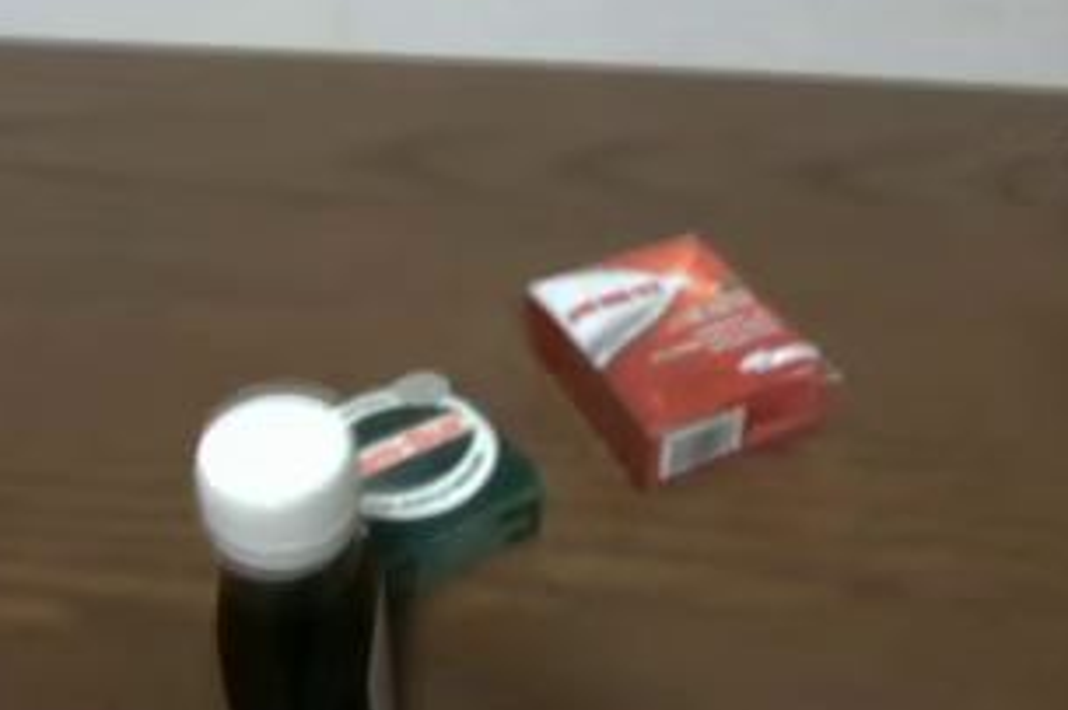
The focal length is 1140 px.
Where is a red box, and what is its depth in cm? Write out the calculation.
Location: (695, 375)
Edges: (569, 393), (781, 318)
Size in the image = √((781 - 569)² + (393 - 318)²) = 225 px
True size ≈ 7.6 cm
Depth = focal length · true size / size in the image = 1140 · 7.6 / 225 = 38.5 cm
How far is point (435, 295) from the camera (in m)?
0.435
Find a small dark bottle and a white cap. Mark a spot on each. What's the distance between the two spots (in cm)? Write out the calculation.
Small dark bottle: pixel (302, 645), depth ≈ 22.3 cm
White cap: pixel (274, 470), depth ≈ 21.0 cm
Gap in the image plane ≈ 3.5 cm
Depth gap = 22.3 - 21.0 = 1.3 cm
Straight-line distance = √(gap in the image plane² + depth gap²) = √(3.5² + 1.3²) = 3.7 cm
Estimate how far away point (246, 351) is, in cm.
40.0
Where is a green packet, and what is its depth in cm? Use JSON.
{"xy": [453, 480], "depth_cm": 32.8}
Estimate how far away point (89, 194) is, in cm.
45.9
